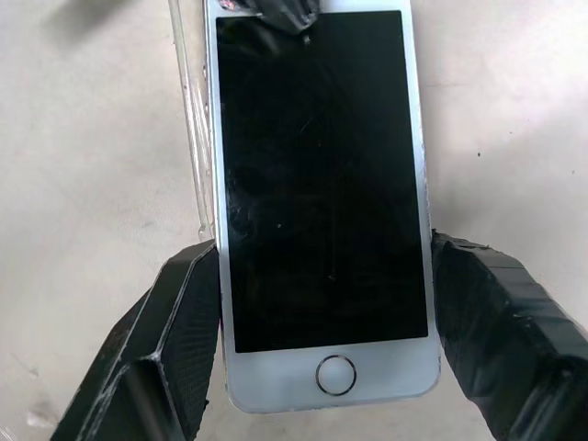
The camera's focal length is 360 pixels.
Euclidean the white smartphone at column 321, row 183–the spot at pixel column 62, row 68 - 9.0 centimetres
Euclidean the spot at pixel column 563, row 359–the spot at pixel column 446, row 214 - 6.2 centimetres
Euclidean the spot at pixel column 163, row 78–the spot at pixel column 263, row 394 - 9.6 centimetres
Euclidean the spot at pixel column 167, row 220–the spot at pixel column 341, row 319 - 6.0 centimetres
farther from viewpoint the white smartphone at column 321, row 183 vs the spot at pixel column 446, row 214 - The spot at pixel column 446, row 214
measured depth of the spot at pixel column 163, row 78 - 11.2 centimetres
